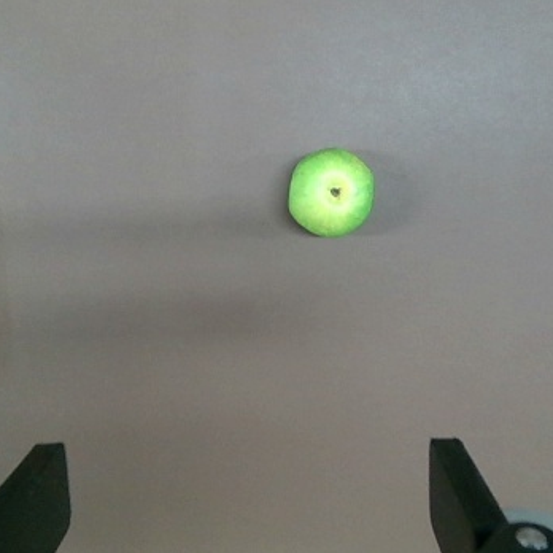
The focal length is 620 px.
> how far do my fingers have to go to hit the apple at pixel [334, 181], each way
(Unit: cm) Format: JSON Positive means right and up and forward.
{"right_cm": 5.3, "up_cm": 5.7, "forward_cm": 37.3}
